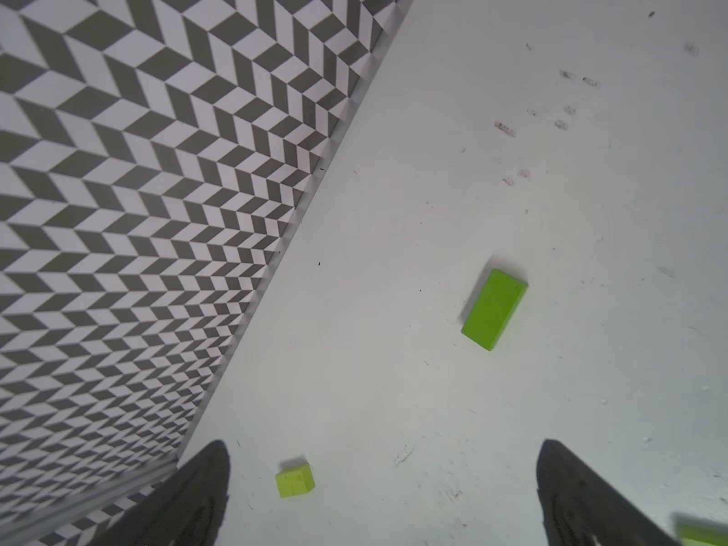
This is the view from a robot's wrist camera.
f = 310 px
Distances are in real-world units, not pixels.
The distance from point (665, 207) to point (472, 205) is 12.4 cm.
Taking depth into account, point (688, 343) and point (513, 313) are 10.2 cm apart.
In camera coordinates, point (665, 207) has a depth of 20.5 cm.
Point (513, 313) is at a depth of 25.3 cm.
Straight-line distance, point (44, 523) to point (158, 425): 23.0 cm.
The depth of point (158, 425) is 54.2 cm.
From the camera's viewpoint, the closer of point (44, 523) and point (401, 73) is point (401, 73).
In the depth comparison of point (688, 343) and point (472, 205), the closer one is point (688, 343).
